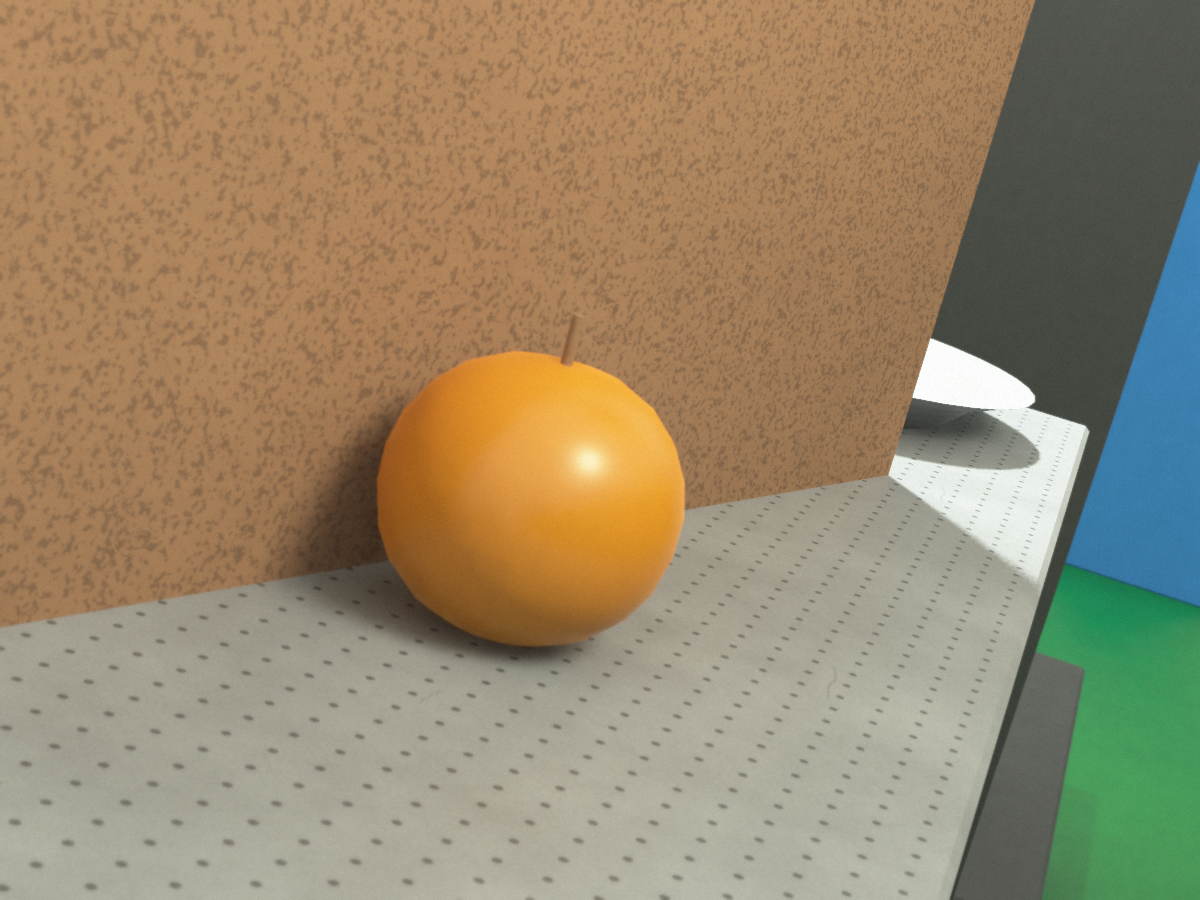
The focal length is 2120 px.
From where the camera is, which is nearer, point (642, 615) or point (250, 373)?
point (250, 373)

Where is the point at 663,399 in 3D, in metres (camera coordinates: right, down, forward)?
(0.016, -0.012, 0.524)

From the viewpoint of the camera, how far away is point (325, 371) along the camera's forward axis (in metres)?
0.41

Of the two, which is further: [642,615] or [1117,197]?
[1117,197]

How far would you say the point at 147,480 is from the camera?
38.3 cm

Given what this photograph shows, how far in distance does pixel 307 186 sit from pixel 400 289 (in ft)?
0.13

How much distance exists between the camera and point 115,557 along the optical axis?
384 mm

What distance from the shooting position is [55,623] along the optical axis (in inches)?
14.73

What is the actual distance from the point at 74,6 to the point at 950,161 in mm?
333

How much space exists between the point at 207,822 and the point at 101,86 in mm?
119

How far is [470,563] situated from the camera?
398 mm

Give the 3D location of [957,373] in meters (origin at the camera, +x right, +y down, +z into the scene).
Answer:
(0.132, -0.028, 0.784)

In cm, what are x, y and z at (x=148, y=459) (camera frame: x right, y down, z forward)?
(-8.1, 0.2, 38.1)

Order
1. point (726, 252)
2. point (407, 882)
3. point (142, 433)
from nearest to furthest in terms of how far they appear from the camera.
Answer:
point (407, 882)
point (142, 433)
point (726, 252)

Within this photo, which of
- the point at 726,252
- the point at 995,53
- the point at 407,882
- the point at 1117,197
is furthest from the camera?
the point at 1117,197

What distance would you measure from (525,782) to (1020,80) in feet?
2.37

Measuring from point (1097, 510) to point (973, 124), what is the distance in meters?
3.15

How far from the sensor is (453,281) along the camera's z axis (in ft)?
1.43

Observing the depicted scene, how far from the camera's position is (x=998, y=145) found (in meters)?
1.02

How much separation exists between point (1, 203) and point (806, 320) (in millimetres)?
281

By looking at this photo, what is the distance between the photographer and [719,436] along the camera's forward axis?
55.5cm

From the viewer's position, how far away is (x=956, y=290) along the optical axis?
1036mm

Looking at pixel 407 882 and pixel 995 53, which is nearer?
pixel 407 882
